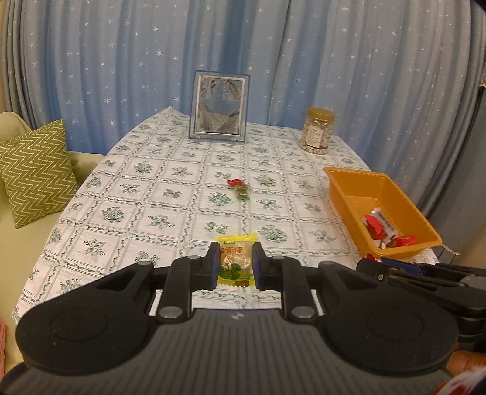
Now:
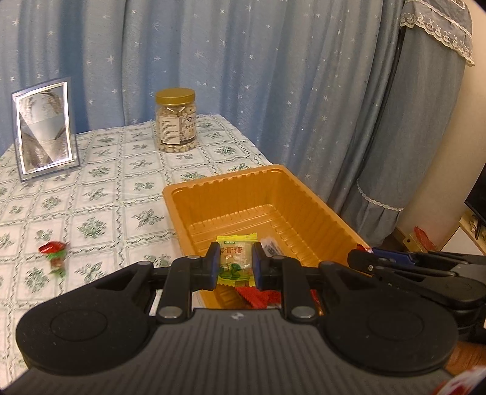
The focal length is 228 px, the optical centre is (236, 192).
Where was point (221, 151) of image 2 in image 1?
[344, 160]
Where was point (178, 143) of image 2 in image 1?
[317, 147]
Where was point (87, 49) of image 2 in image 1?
[251, 58]
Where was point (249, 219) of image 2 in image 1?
[364, 202]
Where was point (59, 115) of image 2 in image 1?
[237, 101]
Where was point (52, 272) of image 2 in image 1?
[236, 197]
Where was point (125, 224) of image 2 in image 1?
[290, 184]
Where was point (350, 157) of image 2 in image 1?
[426, 198]
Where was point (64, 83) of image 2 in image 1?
[243, 79]
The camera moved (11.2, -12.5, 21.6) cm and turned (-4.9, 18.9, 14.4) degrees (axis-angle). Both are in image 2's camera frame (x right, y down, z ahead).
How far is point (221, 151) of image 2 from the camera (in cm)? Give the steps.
In image 1: (344, 160)
Lens distortion: too large to triangulate
Depth ≈ 53.9 cm
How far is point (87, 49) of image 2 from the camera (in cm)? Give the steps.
In image 1: (251, 58)
Lens distortion: too large to triangulate
Depth ≈ 44.9 cm
